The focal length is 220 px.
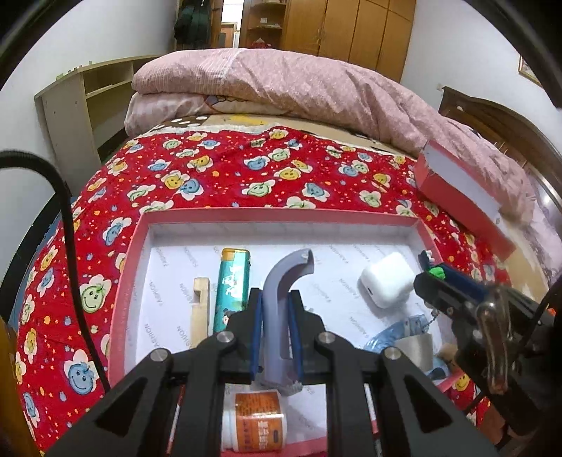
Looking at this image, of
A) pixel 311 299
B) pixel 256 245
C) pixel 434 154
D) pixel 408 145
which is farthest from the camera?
pixel 408 145

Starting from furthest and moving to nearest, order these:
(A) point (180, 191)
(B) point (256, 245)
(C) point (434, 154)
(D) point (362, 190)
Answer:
(C) point (434, 154), (D) point (362, 190), (A) point (180, 191), (B) point (256, 245)

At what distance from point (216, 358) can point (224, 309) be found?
0.251 feet

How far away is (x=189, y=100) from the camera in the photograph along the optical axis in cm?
47.4

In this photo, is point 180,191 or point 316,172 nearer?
point 180,191

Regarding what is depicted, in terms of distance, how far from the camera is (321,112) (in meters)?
0.507

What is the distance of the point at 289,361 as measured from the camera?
9.6 centimetres

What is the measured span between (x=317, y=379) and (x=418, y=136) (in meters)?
0.711

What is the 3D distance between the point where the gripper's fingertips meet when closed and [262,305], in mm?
21

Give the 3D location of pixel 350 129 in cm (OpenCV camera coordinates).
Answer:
(23.4, -33.2, 55.1)

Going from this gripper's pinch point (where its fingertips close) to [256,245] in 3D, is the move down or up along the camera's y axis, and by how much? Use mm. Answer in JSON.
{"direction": "up", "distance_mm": 31}

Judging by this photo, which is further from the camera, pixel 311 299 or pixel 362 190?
pixel 362 190

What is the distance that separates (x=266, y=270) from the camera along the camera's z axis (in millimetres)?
176

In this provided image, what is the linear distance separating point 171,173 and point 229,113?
35.8 centimetres

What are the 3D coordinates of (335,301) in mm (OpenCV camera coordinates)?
(52, 50, 167)

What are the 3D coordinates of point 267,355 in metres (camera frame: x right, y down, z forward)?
(-0.002, 0.058, 0.098)

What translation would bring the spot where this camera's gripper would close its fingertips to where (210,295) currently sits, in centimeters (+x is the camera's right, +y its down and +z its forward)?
(-4.7, 0.7, 2.7)

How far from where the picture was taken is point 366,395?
0.160ft

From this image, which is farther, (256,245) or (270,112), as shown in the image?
(270,112)

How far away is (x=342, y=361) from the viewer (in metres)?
0.064

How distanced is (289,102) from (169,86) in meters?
0.348

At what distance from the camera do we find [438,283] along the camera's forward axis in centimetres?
10.9

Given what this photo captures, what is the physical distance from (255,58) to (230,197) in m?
0.568

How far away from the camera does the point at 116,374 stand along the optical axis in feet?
0.287

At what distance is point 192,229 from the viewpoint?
17.7 cm

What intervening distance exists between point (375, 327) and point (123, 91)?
207.3 centimetres

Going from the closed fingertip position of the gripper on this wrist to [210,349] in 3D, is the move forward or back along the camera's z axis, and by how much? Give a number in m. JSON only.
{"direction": "back", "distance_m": 0.060}
